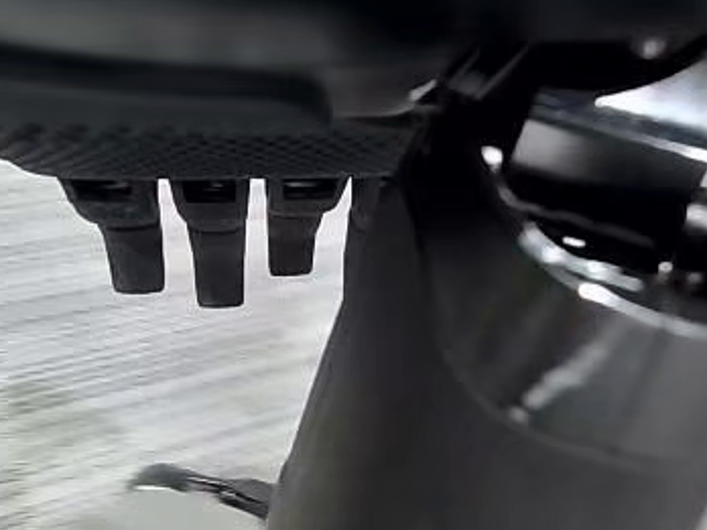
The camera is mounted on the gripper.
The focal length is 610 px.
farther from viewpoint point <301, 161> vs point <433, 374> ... point <301, 161>
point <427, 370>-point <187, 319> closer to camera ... point <427, 370>
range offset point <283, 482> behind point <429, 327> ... 3.1cm
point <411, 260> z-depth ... 6.9cm
